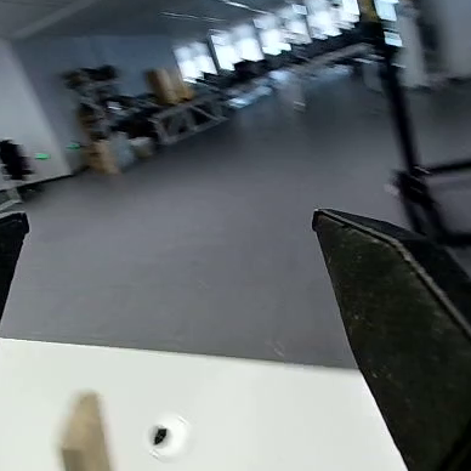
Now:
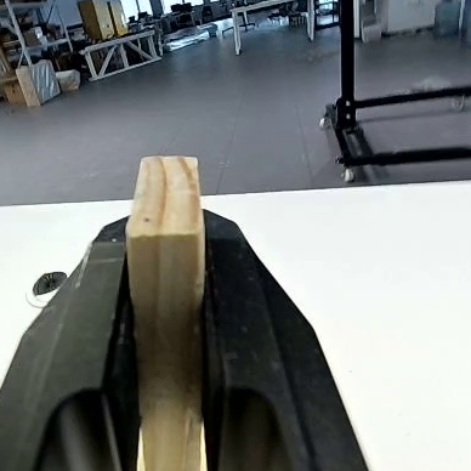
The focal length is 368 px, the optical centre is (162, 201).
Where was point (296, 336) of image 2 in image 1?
on the gripper
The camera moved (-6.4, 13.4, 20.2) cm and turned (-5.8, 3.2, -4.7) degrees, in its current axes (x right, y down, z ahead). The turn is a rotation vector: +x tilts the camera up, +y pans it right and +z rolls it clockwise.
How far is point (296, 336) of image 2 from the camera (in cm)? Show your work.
Same point in image 1: it moves with the camera, so can't triangulate
Depth ≈ 5.8 cm
